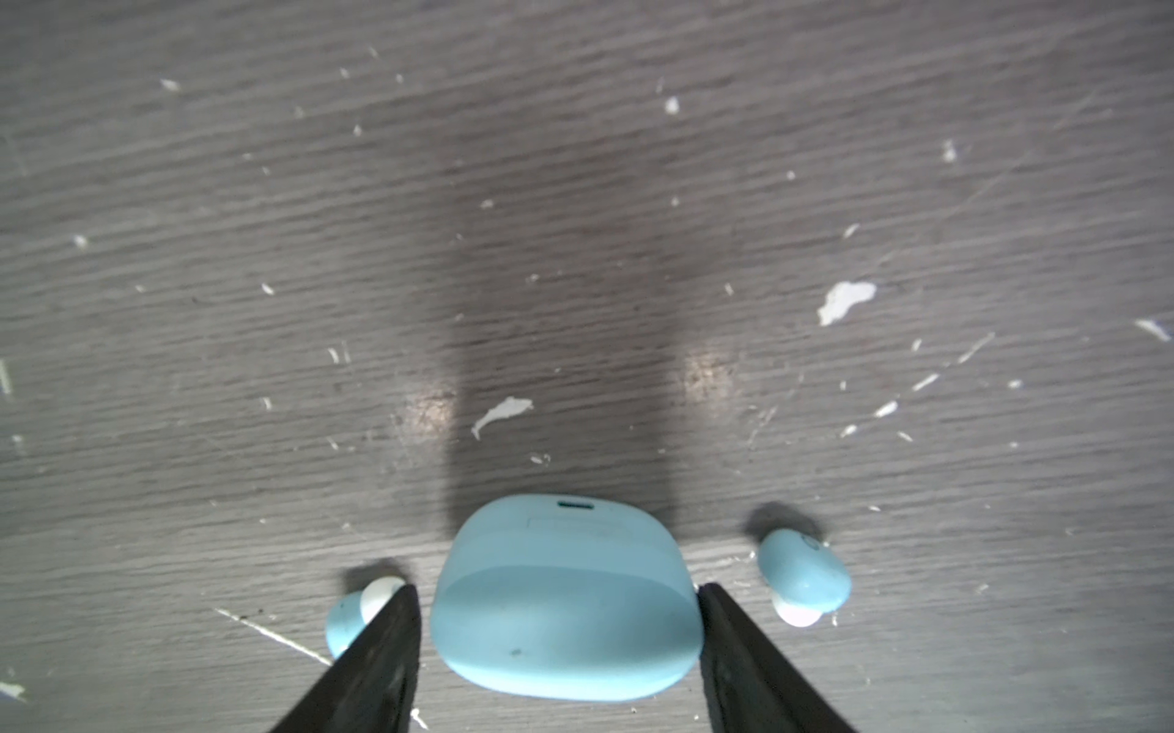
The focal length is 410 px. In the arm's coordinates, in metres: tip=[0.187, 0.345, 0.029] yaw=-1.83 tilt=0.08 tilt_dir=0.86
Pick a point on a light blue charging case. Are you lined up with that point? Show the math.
Light blue charging case: at (564, 606)
Spot straight below the gripper: (557, 604)
Offset right in the picture ≈ 0.002 m
Offset up in the picture ≈ 0.008 m
Picture right, in the arm's axes = (cos(yaw), sin(yaw)) = (cos(-1.83), sin(-1.83)) = (-0.256, -0.967)
Picture up, in the arm's axes = (-sin(yaw), cos(yaw)) = (0.967, -0.256)
Move = offset right · picture right + offset up · picture up = 0.002 · (-0.256, -0.967) + 0.008 · (0.967, -0.256) = (0.007, -0.004) m
New position = tip + move = (0.187, 0.345) + (0.007, -0.004) = (0.194, 0.341) m
Length of the move = √(0.007² + (-0.004)²) = 0.008 m
Lined up (within 0.02 m)? 0.008 < 0.02, so yes
